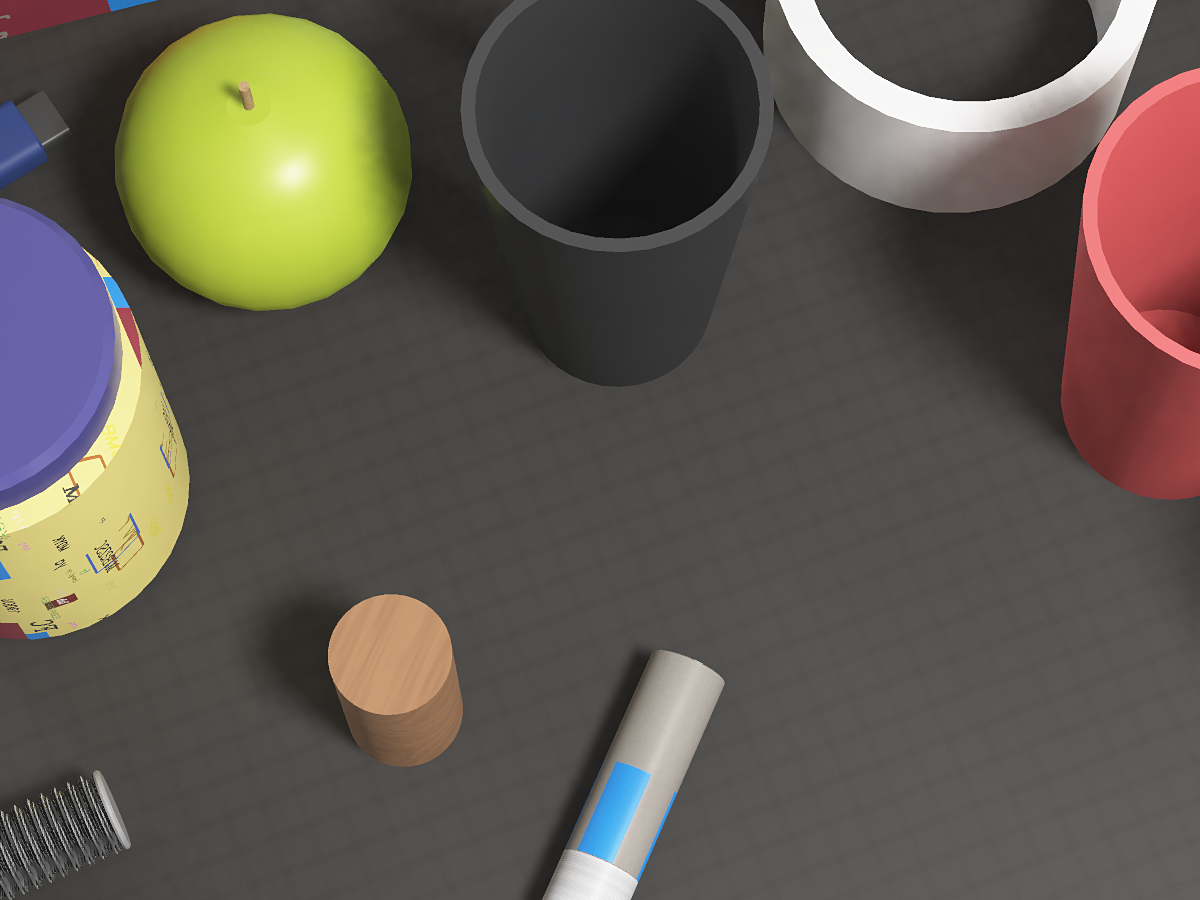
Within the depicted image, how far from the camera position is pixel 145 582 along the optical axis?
73.7 cm

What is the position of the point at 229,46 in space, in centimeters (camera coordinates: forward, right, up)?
(72.3, -8.5, 9.2)

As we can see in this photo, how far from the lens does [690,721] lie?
0.718 meters

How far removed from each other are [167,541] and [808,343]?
0.528 feet

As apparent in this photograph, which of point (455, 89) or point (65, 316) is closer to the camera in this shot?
point (65, 316)

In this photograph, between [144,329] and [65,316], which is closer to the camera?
[65,316]

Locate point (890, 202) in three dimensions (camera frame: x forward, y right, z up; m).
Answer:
(0.775, 0.071, 0.061)

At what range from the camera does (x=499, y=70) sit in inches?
26.70

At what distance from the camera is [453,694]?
70.5cm

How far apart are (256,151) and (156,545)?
0.308 ft

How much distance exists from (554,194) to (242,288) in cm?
7.8

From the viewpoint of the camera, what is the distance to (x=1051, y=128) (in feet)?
2.418

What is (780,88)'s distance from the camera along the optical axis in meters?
0.773

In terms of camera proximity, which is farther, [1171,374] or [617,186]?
[617,186]

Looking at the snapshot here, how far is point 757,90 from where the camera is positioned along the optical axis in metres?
0.664

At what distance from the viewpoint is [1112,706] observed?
2.412 feet

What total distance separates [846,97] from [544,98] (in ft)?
0.247

